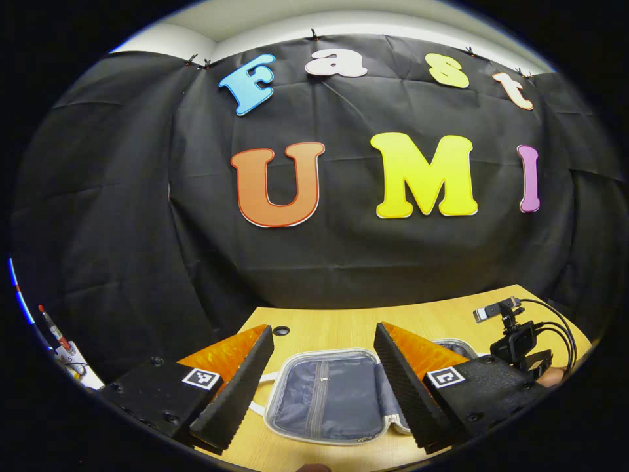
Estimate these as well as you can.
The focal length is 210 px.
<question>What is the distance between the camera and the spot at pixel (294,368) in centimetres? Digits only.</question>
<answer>34.4</answer>
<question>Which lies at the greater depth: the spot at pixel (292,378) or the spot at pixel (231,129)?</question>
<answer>spot at pixel (231,129)</answer>
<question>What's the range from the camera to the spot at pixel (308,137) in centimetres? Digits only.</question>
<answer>55.4</answer>
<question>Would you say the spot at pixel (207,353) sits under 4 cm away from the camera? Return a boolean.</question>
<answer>false</answer>
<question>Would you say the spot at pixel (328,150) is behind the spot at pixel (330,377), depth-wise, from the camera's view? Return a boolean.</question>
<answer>true</answer>
